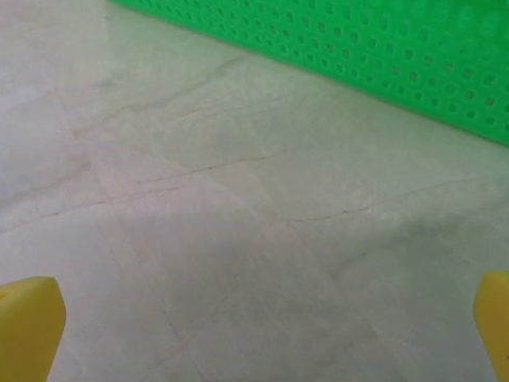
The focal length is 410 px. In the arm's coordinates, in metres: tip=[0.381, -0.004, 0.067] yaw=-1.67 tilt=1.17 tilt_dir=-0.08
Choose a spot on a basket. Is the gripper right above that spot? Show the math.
Basket: at (449, 1)
Where the gripper would land: (276, 357)
Gap right in the image ≈ 0.059 m
Gap up in the image ≈ 0.081 m
Image right, in the arm's axes = (cos(yaw), sin(yaw)) = (cos(-1.67), sin(-1.67)) = (-0.099, -0.995)
Image up, in the arm's axes = (-sin(yaw), cos(yaw)) = (0.995, -0.099)
Move = gap right · image right + gap up · image up = 0.059 · (-0.099, -0.995) + 0.081 · (0.995, -0.099) = (0.075, -0.067) m
Goal = tip + move = (0.381, -0.004) + (0.075, -0.067) = (0.456, -0.071) m
Distance to move = √(0.075² + (-0.067)²) = 0.101 m
Lined up (within 0.02 m)? 0.101 ≥ 0.02, so no
